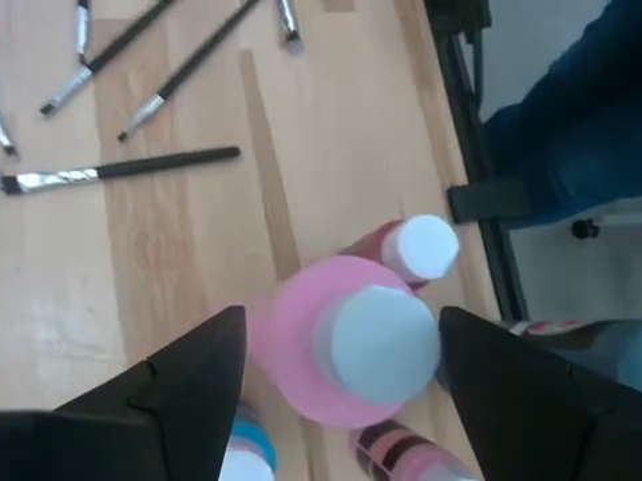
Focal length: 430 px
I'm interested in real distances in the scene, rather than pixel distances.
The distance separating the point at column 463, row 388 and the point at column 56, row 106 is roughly 267 mm.
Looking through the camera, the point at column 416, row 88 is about 305 mm away.
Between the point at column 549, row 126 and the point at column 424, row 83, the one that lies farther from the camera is the point at column 549, row 126.
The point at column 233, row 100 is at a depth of 275 mm.
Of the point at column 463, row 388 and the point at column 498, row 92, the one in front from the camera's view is the point at column 463, row 388.
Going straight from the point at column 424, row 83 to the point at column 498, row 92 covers 1117 mm.
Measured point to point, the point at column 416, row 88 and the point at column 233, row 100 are 128 mm apart.
